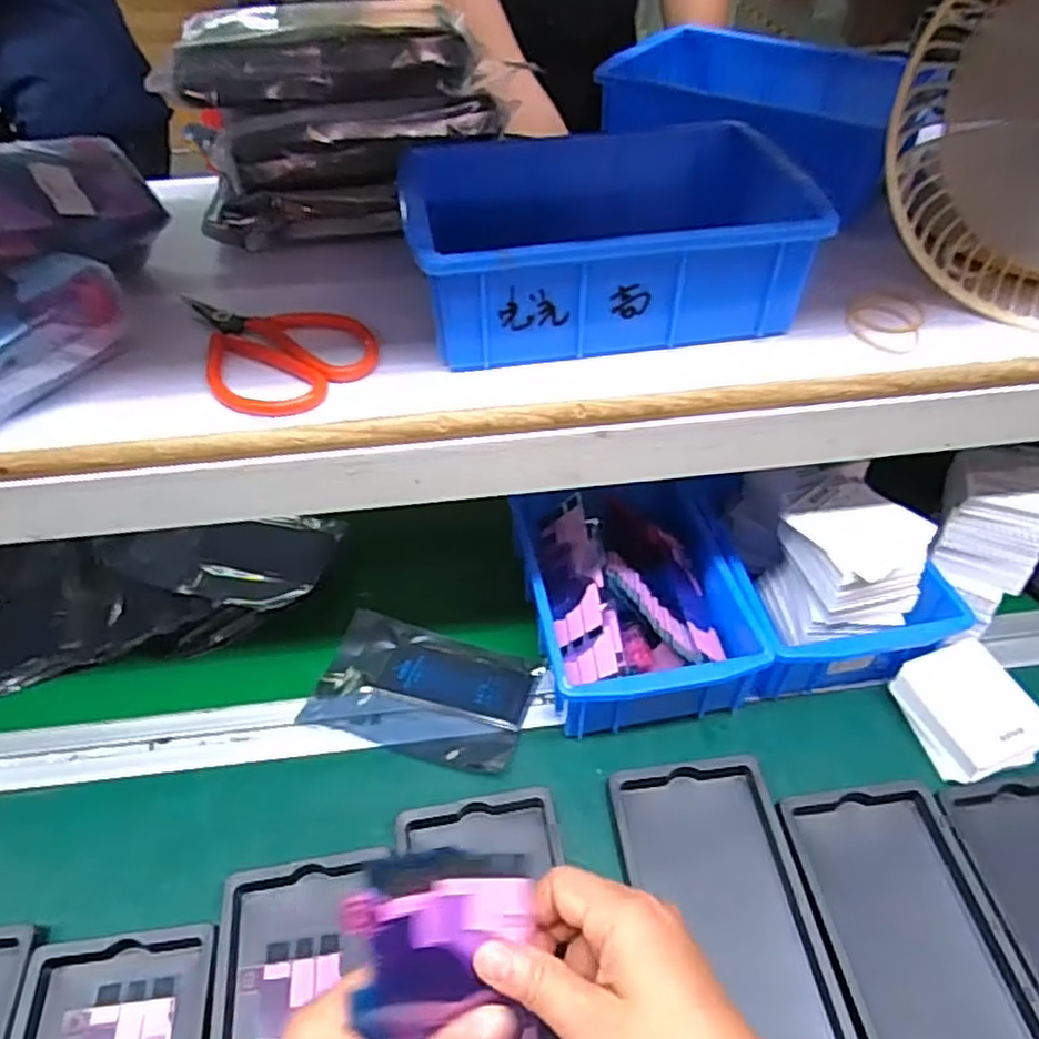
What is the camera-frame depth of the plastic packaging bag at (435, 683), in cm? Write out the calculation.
Opposite edges: (327, 667), (522, 728)
Physical span across the view ≈ 13.8 cm
Apparent span = √((522 - 327)² + (728 - 667)²) = 204 px
Focal length ≈ 760 px
Depth = focal length · physical span / apparent span = 760 · 13.8 / 204 = 51.4 cm
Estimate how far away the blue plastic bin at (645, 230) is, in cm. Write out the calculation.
Opposite edges: (412, 257), (836, 214)
Physical span across the view ≈ 22.7 cm
Apparent span = √((836 - 412)² + (257 - 214)²) = 426 px
Depth = focal length · physical span / apparent span = 760 · 22.7 / 426 = 40.5 cm
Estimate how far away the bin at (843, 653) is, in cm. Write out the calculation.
Opposite edges: (686, 480), (973, 625)
Physical span across the view ≈ 22.1 cm
Apparent span = √((973 - 686)² + (625 - 480)²) = 322 px
Depth = focal length · physical span / apparent span = 760 · 22.1 / 322 = 52.2 cm
